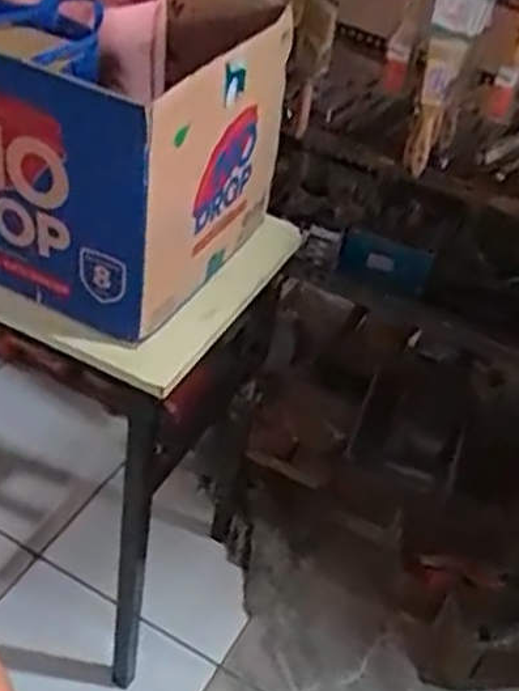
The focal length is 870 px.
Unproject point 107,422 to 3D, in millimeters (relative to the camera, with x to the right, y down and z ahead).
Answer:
(-362, 182, 2067)

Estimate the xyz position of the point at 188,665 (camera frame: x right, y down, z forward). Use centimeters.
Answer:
(-12.7, 57.1, 156.1)

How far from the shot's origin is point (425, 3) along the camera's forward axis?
123.2 centimetres

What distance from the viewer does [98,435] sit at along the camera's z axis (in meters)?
2.070

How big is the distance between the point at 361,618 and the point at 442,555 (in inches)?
7.49

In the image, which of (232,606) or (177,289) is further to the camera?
(232,606)

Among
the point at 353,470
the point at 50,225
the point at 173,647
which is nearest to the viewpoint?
the point at 50,225

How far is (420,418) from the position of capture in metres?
1.877

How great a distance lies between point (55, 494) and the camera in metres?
1.812

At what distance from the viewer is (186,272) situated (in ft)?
3.485

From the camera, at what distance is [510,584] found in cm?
159.8

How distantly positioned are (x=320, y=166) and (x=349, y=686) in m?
0.935

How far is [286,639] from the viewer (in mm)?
1615

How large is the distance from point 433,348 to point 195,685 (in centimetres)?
81.5

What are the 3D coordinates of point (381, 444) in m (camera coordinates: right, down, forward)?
(0.249, 0.203, 1.823)

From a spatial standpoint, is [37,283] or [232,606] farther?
[232,606]

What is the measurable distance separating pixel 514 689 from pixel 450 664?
0.117 meters

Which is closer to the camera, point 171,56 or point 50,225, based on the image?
point 50,225

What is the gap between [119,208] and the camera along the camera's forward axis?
95.1 centimetres

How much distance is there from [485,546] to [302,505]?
1.171ft

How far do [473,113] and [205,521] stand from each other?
93.2cm

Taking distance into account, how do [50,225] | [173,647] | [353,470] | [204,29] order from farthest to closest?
[353,470]
[173,647]
[204,29]
[50,225]

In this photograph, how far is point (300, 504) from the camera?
5.818 ft
